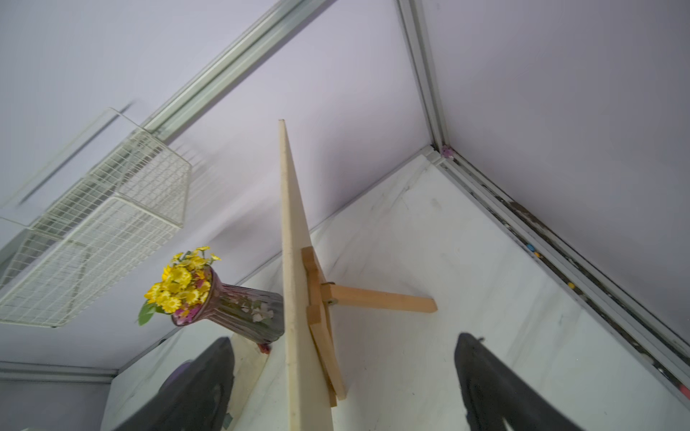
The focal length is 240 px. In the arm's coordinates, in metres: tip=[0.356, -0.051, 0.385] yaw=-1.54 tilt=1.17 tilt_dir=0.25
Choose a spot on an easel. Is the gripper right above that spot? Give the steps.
Easel: at (317, 295)
Spot straight below the gripper: (461, 393)
Error right in the image: about -0.104 m
Error up in the image: about 0.079 m
Image right, in the arm's axes = (cos(yaw), sin(yaw)) = (cos(-1.54), sin(-1.54)) = (0.031, -1.000)
Image up, in the arm's axes = (-sin(yaw), cos(yaw)) = (1.000, 0.031)
Move = error right * image right + error up * image up = -0.104 * (0.031, -1.000) + 0.079 * (1.000, 0.031) = (0.076, 0.106) m
New position = tip + move = (0.356, -0.051) + (0.076, 0.106) = (0.432, 0.055) m
Length of the move = sqrt(0.076^2 + 0.106^2) = 0.130 m
Lined up (within 0.02 m)? 0.130 >= 0.02, so no
